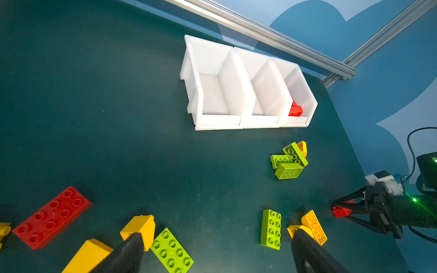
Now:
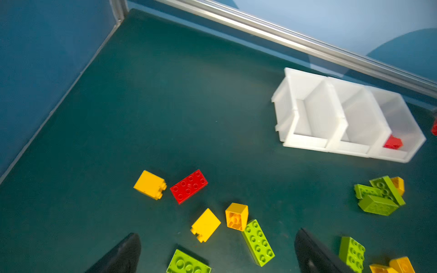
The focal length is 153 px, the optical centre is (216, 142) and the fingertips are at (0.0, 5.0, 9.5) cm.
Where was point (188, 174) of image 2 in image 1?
[51, 197]
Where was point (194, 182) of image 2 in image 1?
[62, 208]
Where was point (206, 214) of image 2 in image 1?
[84, 249]
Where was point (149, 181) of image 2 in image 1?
out of view
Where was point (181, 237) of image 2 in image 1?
out of view
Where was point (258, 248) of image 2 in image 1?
[171, 263]
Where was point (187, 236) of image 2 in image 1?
out of view
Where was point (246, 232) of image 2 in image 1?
[153, 249]
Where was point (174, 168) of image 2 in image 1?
[25, 193]
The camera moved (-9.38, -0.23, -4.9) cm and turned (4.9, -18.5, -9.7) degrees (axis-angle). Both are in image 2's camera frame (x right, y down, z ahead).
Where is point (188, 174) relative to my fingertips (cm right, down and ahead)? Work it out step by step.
In image 1: (51, 197)
Lens distortion: small
Corrected for the turn = (51, 197) rotated by (-4.9, 18.5, 9.7) degrees = (124, 178)
Shift in x = 124 - 188 = -64 px
Pixels from centre = 124 - 216 = -92 px
Depth = (focal length * move right - pixels from centre * move ahead) / shift = (153 * (-9.38) - (-92) * (-4.9)) / (-64) = (-1435.14 - 450.8) / (-64) = -1885.94 / (-64) = 29.5 cm
Right of the camera: about -5.4 cm
Down from the camera: about 5.7 cm
From the fingertips = (right, down, depth) - fingertips = (-5.4, 5.7, 29.5) - (0.0, 5.0, 9.5) = (-5.4, 0.7, 20.0) cm
Would closing now pinch that exact spot? no
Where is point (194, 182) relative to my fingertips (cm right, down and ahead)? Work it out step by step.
In image 1: (62, 208)
Lens distortion: small
Corrected for the turn = (62, 208) rotated by (-4.9, 18.5, 9.7) degrees = (129, 189)
Shift in x = 129 - 194 = -65 px
Pixels from centre = 129 - 216 = -87 px
Depth = (focal length * move right - pixels from centre * move ahead) / shift = (153 * (-9.38) - (-87) * (-4.9)) / (-65) = (-1435.14 - 426.3) / (-65) = -1861.44 / (-65) = 28.6 cm
Right of the camera: about -4.1 cm
Down from the camera: about 7.0 cm
From the fingertips = (right, down, depth) - fingertips = (-4.1, 7.0, 28.6) - (0.0, 5.0, 9.5) = (-4.1, 2.0, 19.1) cm
Would closing now pinch that exact spot? no
